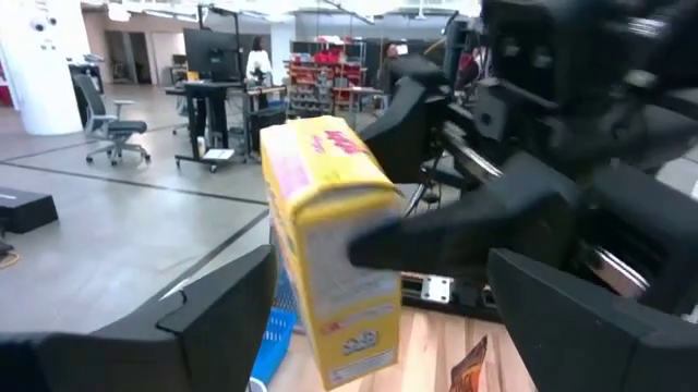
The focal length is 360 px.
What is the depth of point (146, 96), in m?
5.431
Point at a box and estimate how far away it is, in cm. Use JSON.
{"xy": [326, 250], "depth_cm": 12.5}
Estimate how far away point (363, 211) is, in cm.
12.2
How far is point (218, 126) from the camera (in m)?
4.131
